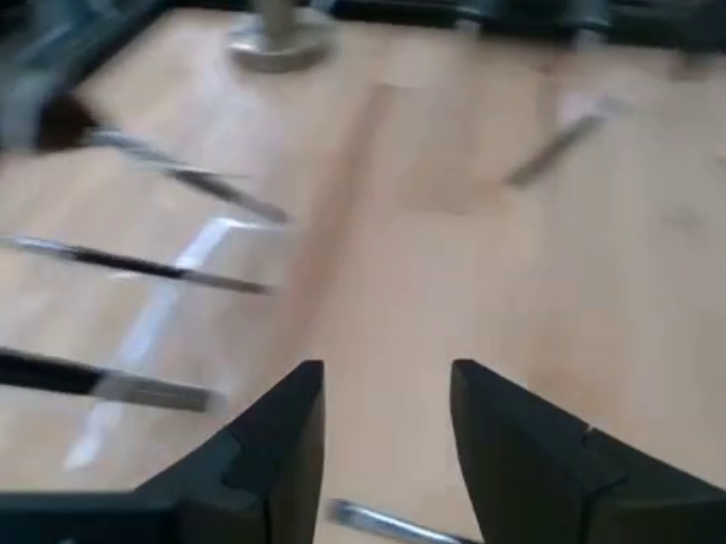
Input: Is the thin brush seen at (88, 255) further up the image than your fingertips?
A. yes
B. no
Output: A.
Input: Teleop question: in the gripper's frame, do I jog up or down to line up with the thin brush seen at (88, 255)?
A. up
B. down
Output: B.
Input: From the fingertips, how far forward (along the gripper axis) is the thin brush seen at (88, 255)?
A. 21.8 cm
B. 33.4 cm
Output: A.
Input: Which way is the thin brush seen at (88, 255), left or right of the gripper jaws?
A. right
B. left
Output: B.
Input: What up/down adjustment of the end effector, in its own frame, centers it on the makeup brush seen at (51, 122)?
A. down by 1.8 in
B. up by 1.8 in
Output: B.
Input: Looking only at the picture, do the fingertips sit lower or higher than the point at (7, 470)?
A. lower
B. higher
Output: B.
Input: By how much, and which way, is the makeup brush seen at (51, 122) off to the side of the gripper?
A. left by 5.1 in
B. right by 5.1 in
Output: A.
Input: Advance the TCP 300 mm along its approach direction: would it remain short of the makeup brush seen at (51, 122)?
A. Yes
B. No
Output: B.
